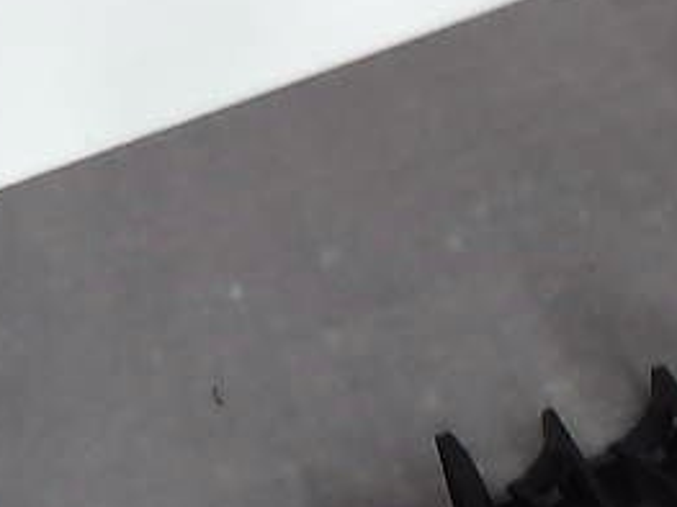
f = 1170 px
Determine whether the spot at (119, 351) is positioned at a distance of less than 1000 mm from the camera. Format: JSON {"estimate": true}
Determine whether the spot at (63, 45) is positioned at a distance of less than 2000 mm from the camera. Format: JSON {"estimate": true}
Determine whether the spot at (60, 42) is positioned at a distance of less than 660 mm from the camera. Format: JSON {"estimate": false}
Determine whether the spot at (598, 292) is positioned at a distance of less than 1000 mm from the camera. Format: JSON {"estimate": true}
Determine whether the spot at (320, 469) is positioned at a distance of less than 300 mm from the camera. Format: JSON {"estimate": false}
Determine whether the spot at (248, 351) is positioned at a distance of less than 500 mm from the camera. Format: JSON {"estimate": false}
